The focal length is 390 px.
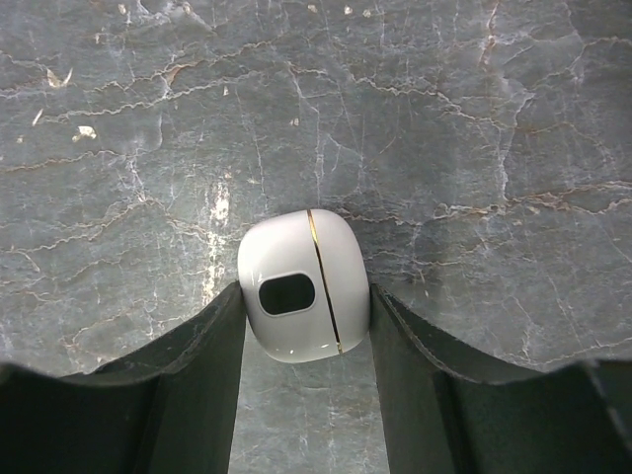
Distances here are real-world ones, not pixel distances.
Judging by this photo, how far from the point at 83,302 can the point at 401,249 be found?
0.143 m

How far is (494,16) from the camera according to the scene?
0.450ft

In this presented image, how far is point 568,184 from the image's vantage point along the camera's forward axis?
142mm

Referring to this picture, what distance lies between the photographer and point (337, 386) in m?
0.164

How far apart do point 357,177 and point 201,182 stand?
0.064 metres

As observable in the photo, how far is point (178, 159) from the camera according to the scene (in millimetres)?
158

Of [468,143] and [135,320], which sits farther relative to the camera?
[135,320]

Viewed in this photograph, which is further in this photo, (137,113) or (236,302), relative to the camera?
(137,113)

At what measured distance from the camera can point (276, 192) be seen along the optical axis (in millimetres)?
156

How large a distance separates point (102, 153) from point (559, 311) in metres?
0.197

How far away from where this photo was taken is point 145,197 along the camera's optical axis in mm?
163

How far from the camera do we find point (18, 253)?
17.4 cm

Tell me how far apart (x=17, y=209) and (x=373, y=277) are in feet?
0.525

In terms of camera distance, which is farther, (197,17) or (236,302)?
(197,17)

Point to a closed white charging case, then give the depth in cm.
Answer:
(296,252), 13.0 cm

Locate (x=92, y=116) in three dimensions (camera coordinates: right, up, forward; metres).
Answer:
(-0.093, 0.051, 0.160)

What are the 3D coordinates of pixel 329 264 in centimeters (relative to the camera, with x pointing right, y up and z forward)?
(0.5, -0.9, 13.0)

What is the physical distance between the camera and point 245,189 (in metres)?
0.157
